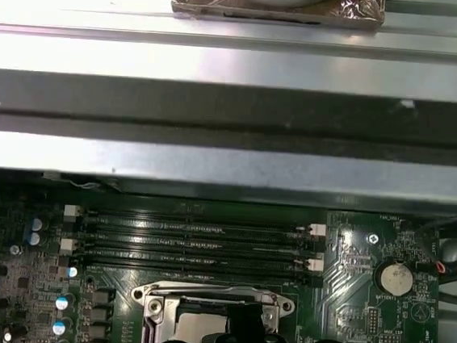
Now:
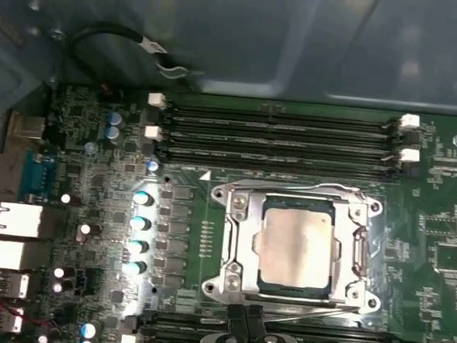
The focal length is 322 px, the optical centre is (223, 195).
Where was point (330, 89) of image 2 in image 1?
[242, 197]
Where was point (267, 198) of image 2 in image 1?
[182, 301]
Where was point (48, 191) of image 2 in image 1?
out of view
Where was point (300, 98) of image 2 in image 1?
[218, 198]
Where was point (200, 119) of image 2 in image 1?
[120, 221]
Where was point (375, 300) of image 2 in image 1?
out of view
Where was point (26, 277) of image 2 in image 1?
out of view
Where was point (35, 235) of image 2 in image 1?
out of view
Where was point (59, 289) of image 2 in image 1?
out of view
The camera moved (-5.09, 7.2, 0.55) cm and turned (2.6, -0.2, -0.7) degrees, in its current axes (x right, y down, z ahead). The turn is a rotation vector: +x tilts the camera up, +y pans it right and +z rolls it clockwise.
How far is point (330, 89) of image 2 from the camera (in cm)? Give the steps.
Same point in image 1: (242, 197)
Lens distortion: small
With the camera's turn undone = (242, 197) rotated by (-2.6, 0.2, 0.7) degrees = (243, 212)
Shift in y = 212 − 89 = 123 px
Pixels from centre = 212 − 195 = 17 px
Depth = (focal length × move down − pixels from centre × move ahead) ÷ shift = (322 × 7.2 − 17 × 0.55) ÷ 123 = (2318.4 − 9.35) ÷ 123 = 2309.05 ÷ 123 = 18.8 cm
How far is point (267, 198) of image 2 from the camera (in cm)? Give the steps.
Same point in image 1: (182, 301)
Lens distortion: small
With the camera's turn undone = (182, 301) rotated by (-2.6, 0.2, 0.7) degrees = (181, 317)
Shift in y = 317 − 198 = 119 px
Pixels from centre = 317 − 195 = 122 px
Depth = (focal length × move down − pixels from centre × move ahead) ÷ shift = (322 × 7.2 − 122 × 0.55) ÷ 119 = (2318.4 − 67.1) ÷ 119 = 2251.3 ÷ 119 = 18.9 cm
